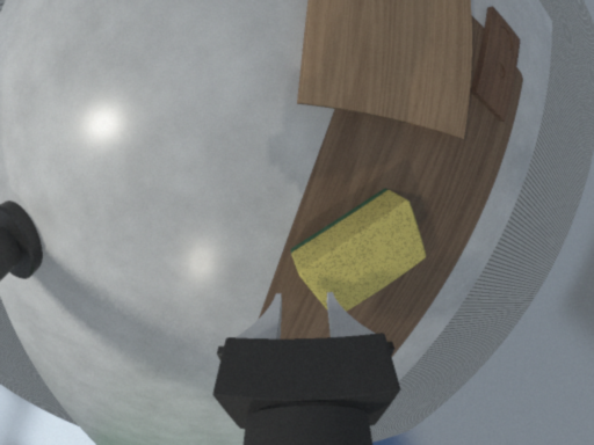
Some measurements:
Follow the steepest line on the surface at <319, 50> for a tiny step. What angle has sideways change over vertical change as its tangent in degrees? Approximately 90°.
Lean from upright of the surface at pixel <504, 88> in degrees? Approximately 90°.
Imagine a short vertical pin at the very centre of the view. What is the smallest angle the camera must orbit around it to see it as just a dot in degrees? Approximately 26°.
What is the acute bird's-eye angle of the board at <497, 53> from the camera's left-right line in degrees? Approximately 71°.
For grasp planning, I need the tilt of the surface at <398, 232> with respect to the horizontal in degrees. Approximately 0°.
